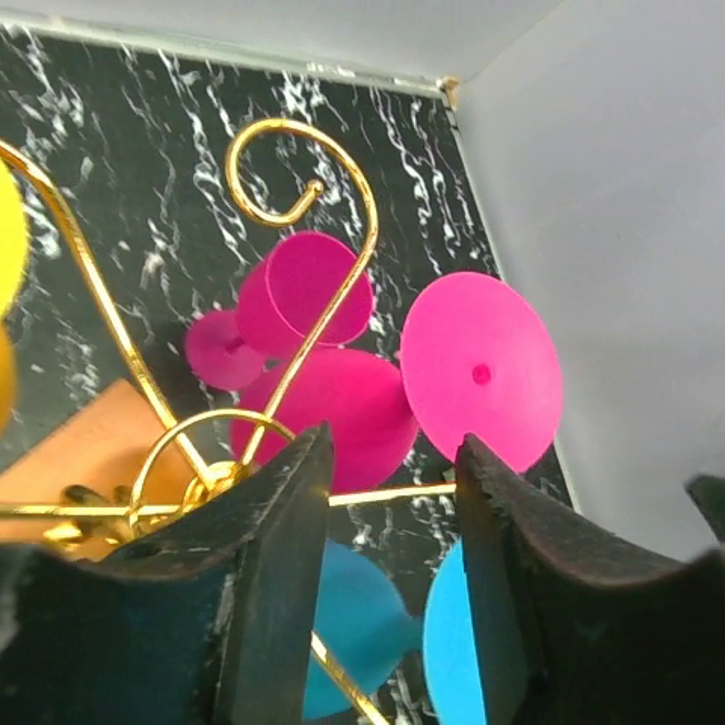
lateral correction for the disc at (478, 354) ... Right.
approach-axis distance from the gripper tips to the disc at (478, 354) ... 0.06 m.
